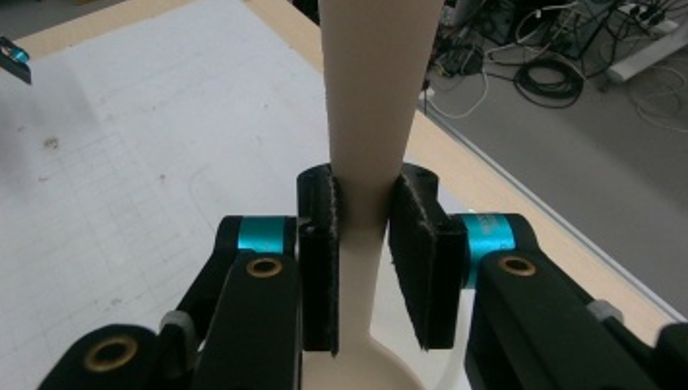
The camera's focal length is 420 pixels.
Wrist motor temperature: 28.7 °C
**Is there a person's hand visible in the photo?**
No, there isn't.

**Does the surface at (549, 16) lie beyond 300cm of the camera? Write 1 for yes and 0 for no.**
0

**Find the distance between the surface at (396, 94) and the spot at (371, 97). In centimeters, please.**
0.5cm

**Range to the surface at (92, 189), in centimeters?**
45.5cm

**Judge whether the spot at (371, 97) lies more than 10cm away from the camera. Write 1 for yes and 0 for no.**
0

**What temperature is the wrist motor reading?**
The wrist motor is reading 28.7 °C.

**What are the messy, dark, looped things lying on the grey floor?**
They are cables.

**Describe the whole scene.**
A black gripper with bright blue bands holds a long, smooth, beige object between its two jaws. Below it is a table with light wood edges and a marked white surface. Beyond the table is a grey floor with tangled cables.

